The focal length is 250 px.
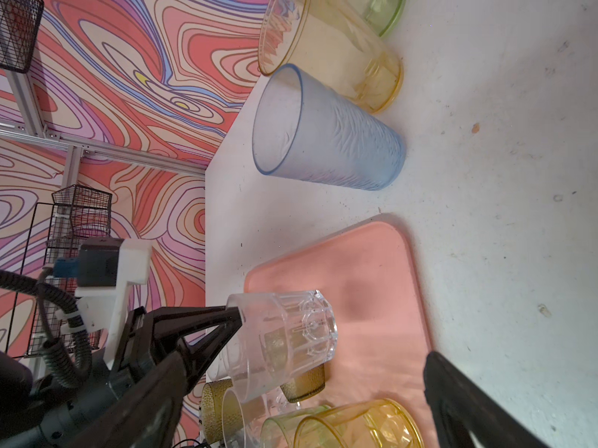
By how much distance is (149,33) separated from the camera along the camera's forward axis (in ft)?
1.73

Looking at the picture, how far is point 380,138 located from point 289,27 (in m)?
0.14

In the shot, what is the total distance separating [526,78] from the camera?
18.4 cm

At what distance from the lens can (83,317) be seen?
0.20m

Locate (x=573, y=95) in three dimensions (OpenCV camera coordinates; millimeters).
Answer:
(180, -79, 164)

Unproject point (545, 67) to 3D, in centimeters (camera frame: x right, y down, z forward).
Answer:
(17.3, -10.3, 17.6)

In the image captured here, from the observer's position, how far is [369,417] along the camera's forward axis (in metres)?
0.21

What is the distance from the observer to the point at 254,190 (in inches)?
21.97

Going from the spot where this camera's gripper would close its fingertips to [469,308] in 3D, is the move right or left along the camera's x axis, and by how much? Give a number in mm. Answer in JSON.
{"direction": "right", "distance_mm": 138}

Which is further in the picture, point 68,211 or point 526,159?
point 68,211

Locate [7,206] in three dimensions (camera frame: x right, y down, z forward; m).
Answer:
(-0.748, -0.043, 0.644)

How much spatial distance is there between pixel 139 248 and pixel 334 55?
22.0 centimetres

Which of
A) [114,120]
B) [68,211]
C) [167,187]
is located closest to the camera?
[68,211]

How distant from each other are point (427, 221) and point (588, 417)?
0.15 metres

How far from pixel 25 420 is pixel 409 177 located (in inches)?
14.24

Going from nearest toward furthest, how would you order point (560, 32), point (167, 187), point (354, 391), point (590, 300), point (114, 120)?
point (590, 300), point (560, 32), point (354, 391), point (114, 120), point (167, 187)

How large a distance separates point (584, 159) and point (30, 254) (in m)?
0.99

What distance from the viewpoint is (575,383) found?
6.01 inches

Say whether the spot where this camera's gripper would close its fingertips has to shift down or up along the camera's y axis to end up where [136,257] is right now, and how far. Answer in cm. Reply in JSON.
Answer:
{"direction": "up", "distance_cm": 2.6}

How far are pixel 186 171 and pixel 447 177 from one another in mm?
904

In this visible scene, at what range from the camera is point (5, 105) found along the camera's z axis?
24.89 inches

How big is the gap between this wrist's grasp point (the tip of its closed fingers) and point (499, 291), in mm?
177

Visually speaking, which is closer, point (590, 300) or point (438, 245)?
point (590, 300)

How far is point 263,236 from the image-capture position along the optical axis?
0.51 metres

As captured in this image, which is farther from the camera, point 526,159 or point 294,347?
point 294,347

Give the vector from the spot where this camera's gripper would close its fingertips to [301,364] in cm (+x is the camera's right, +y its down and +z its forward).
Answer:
(0.2, 7.2, 13.8)

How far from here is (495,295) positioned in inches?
7.42
